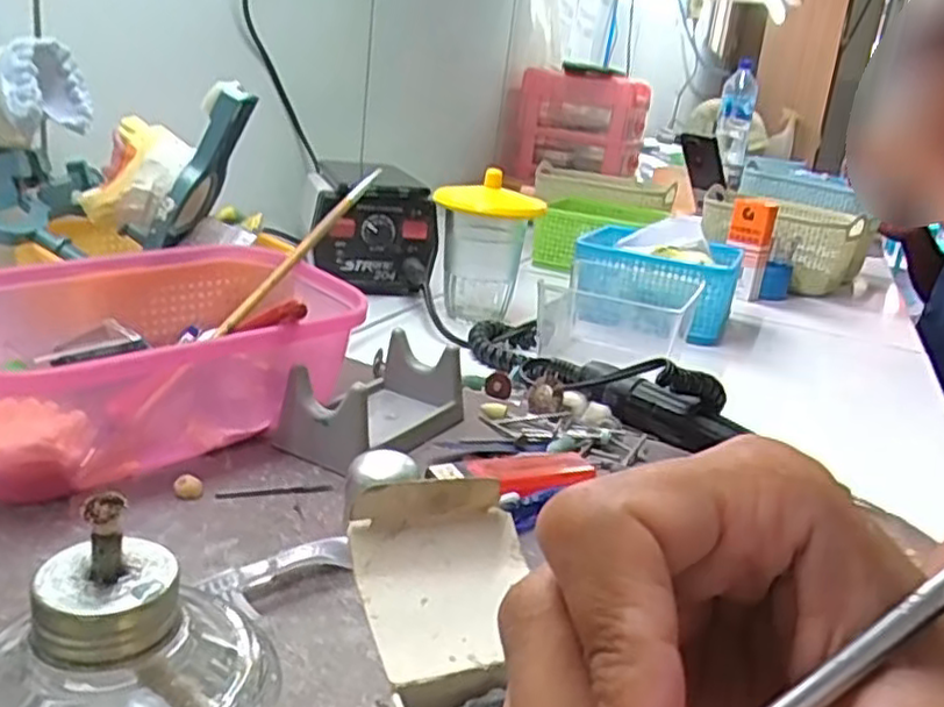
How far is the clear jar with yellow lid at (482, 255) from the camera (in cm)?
62.6
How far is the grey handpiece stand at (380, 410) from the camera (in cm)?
39.9
